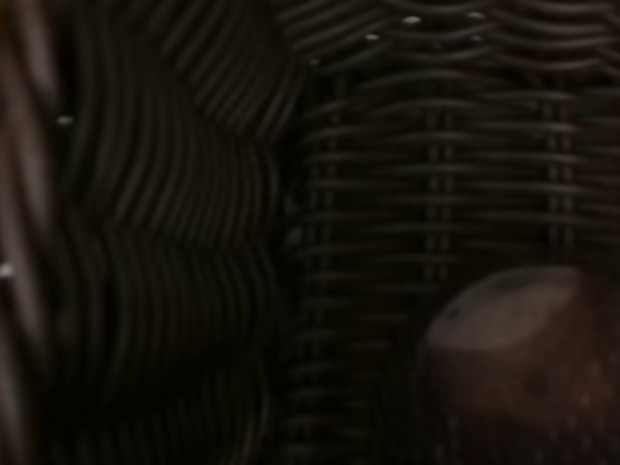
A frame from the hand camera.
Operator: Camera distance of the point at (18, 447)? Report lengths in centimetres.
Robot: 8.5 cm
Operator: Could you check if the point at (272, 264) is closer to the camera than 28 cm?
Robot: yes
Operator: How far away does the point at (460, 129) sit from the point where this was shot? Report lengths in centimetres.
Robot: 17.7 cm
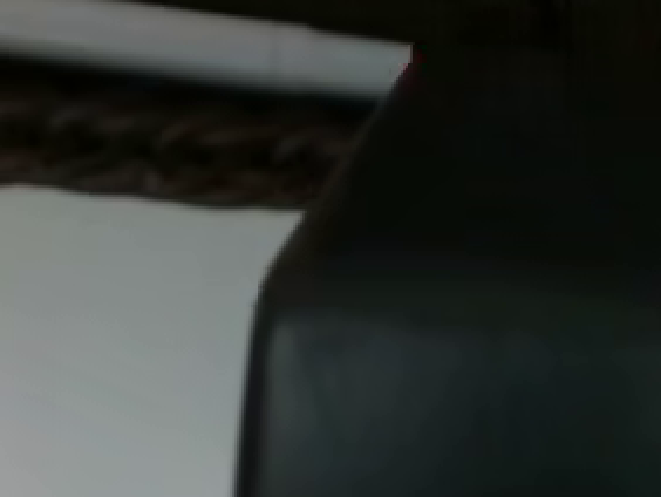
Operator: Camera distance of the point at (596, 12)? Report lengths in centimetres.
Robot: 32.3 cm
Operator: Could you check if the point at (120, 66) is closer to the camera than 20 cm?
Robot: no
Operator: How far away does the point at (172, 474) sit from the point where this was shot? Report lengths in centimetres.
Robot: 34.8 cm
